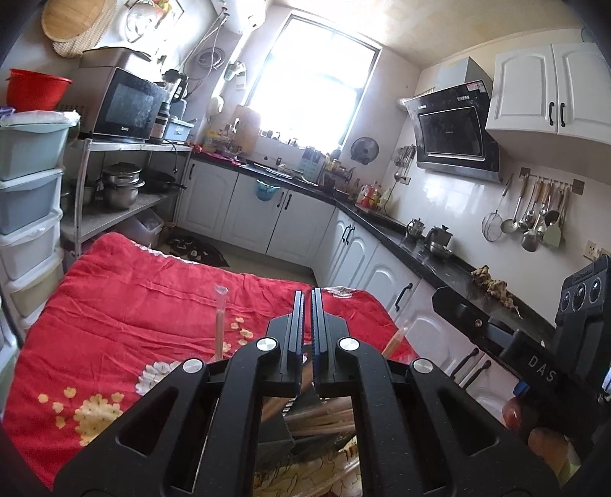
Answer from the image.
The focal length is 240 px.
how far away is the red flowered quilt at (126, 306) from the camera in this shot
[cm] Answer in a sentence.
Relative to the camera, the red flowered quilt at (126, 306) sits at a depth of 31.0 cm.

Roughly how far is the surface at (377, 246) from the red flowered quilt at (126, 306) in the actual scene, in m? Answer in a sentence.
Taking depth into account, the surface at (377, 246) and the red flowered quilt at (126, 306) are 1.074 m apart.

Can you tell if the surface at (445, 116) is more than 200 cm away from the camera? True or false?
False

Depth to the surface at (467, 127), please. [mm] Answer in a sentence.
In camera coordinates, the surface at (467, 127) has a depth of 1046 mm.

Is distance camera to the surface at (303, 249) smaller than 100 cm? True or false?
False

